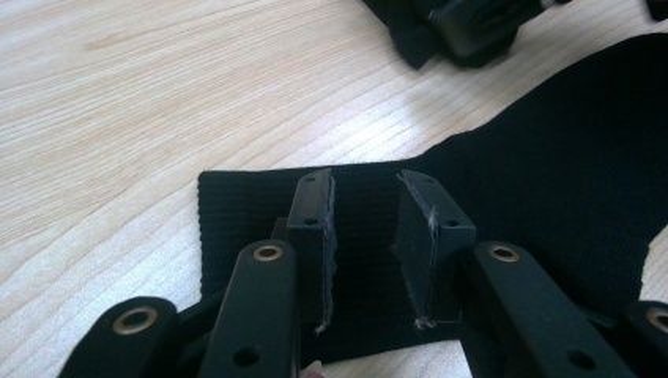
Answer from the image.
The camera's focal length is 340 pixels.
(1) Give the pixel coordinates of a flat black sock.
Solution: 552,196
